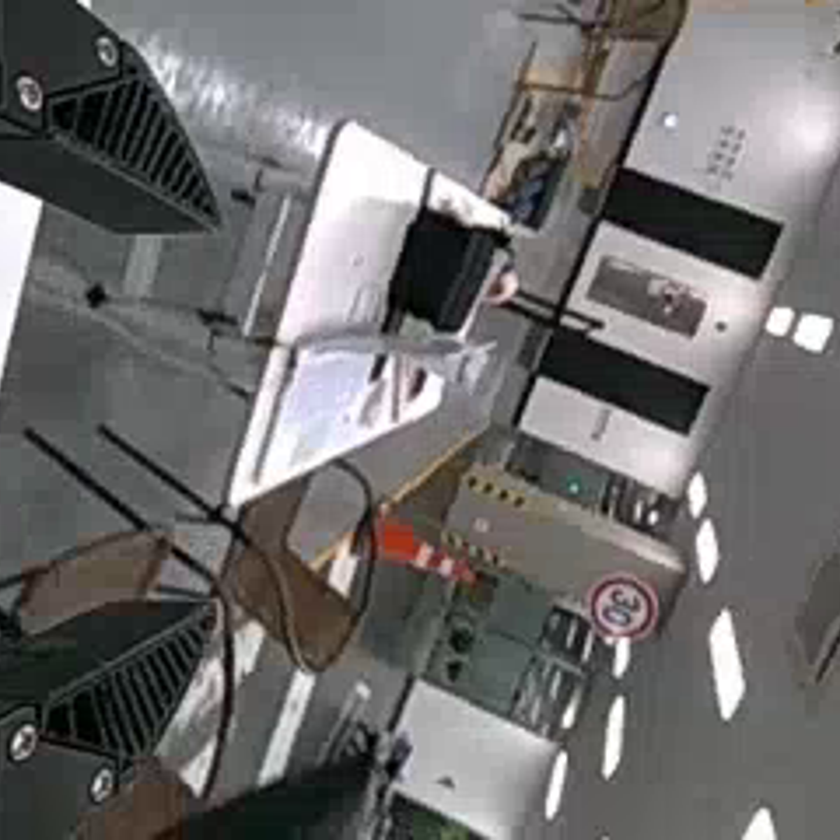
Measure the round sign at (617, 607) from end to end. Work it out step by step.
True span ≈ 44.9 cm
Edges: (589, 607), (656, 607)
Span in the image = 656 - 589 = 67 px
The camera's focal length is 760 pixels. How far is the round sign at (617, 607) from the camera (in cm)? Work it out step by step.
Depth = focal length × true span / span in the image = 760 × 44.9 / 67 = 509.3 cm
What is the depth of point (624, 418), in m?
9.581
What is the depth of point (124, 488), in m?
2.184
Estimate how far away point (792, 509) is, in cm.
530.0
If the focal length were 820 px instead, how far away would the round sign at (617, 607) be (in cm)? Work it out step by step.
Depth = focal length × true span / span in the image = 820 × 44.9 / 67 = 549.5 cm
